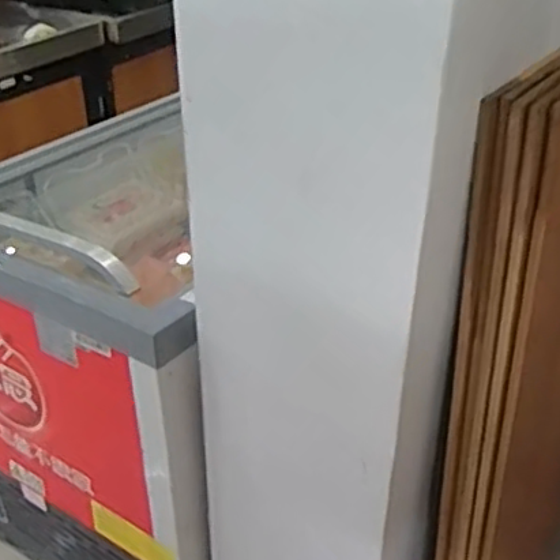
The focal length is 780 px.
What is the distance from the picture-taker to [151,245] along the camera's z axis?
173.7cm

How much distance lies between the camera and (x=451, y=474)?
106.6cm

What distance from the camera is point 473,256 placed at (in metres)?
0.896

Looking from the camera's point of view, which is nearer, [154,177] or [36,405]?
[36,405]

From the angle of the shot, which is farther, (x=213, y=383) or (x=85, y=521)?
(x=85, y=521)

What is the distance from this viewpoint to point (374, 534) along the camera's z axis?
3.744 ft

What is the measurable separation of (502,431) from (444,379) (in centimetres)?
12.1

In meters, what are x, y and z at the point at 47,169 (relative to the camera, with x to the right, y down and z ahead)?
(-0.542, -0.254, 1.837)

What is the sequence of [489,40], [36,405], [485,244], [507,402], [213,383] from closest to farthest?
[489,40] → [485,244] → [507,402] → [213,383] → [36,405]

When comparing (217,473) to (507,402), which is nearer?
(507,402)

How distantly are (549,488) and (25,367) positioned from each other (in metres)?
0.978

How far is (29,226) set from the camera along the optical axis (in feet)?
5.168

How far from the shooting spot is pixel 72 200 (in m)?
1.837

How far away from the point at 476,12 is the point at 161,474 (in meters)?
0.852

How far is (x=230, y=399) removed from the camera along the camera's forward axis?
3.897 ft

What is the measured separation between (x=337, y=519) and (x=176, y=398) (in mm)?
315

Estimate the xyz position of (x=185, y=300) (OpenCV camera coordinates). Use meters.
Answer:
(-0.135, 0.030, 1.120)

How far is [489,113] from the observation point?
0.823 metres

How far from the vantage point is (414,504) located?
43.18 inches

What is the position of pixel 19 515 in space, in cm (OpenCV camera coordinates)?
(-59.0, 53.4, 171.6)

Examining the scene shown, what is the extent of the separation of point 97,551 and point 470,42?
47.98 inches

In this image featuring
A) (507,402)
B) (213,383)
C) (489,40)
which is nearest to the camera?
(489,40)

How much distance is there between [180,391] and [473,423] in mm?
440
